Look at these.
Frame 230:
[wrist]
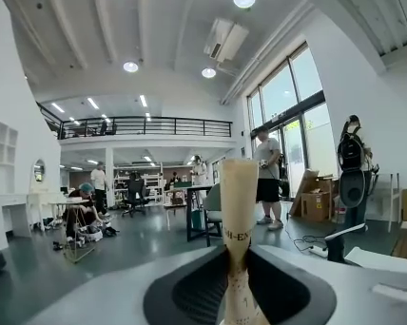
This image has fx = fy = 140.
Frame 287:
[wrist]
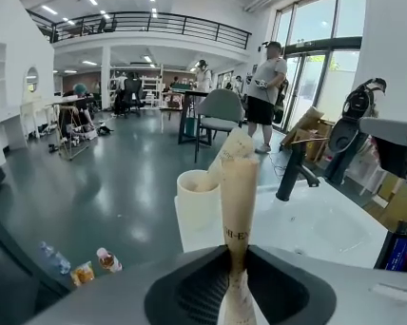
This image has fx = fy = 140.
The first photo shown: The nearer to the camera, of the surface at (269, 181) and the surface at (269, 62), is the surface at (269, 181).
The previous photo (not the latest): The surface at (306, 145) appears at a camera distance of 10.1 feet.
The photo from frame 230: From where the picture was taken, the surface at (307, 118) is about 10.0 feet away.
